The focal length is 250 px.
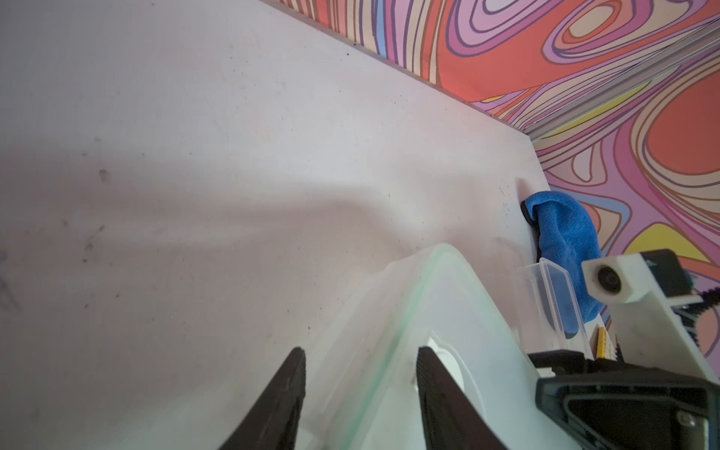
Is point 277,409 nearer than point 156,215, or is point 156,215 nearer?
point 277,409

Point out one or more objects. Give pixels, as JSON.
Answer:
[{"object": "small clear plastic tub", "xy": [556, 300]}]

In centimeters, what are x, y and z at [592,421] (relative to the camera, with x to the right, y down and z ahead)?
(13.3, 10.7, 14.4)

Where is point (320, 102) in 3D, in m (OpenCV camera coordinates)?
(-0.037, -0.100, 0.226)

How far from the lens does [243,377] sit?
130mm

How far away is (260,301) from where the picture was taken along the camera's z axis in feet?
0.48

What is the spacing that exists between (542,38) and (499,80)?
81 millimetres

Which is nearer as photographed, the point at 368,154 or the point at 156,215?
the point at 156,215

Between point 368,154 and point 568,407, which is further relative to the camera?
point 368,154

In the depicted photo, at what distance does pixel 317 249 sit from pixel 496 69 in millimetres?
468

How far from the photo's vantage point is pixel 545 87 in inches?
21.06

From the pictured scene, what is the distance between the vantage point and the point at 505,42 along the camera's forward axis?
396 millimetres

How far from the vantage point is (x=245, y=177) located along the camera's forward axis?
162 millimetres

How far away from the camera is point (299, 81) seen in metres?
0.22

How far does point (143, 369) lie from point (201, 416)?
0.108 ft

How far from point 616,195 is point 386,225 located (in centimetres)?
66.6

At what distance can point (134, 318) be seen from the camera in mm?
112

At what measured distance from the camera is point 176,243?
0.426ft
